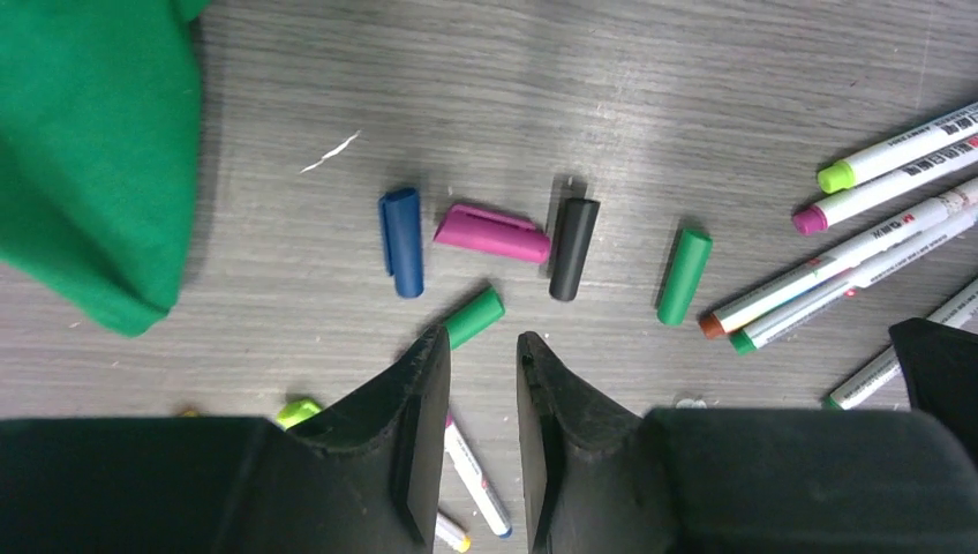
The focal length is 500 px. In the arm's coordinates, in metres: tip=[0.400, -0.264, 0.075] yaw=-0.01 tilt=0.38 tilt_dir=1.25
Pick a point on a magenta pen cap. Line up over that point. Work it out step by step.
Magenta pen cap: pixel (476, 230)
Spot straight below the gripper: (466, 263)
Offset right in the picture ~ 0.004 m
Offset up in the picture ~ 0.019 m
Picture right, in the arm's axes = (cos(yaw), sin(yaw)) = (cos(-0.01), sin(-0.01)) = (1.000, -0.010)
Picture up, in the arm's axes = (-sin(yaw), cos(yaw)) = (0.010, 1.000)
Move = offset right * picture right + offset up * picture up = 0.004 * (1.000, -0.010) + 0.019 * (0.010, 1.000) = (0.004, 0.019) m
Target = tip + move = (0.400, -0.264) + (0.004, 0.019) = (0.404, -0.245) m
Distance to move = sqrt(0.004**2 + 0.019**2) = 0.019 m
Lined up before moving (within 0.02 m)? 0.019 < 0.02, so yes
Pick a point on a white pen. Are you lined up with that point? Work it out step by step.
White pen: pixel (925, 139)
Spot straight below the gripper: (466, 263)
Offset right in the picture ~ 0.160 m
Offset up in the picture ~ 0.047 m
Picture right, in the arm's axes = (cos(yaw), sin(yaw)) = (cos(-0.01), sin(-0.01)) = (1.000, -0.010)
Picture up, in the arm's axes = (-sin(yaw), cos(yaw)) = (0.010, 1.000)
Move = offset right * picture right + offset up * picture up = 0.160 * (1.000, -0.010) + 0.047 * (0.010, 1.000) = (0.160, 0.045) m
Target = tip + move = (0.400, -0.264) + (0.160, 0.045) = (0.560, -0.219) m
Distance to move = sqrt(0.160**2 + 0.045**2) = 0.166 m
Lined up (within 0.02 m)? 0.166 >= 0.02, so no
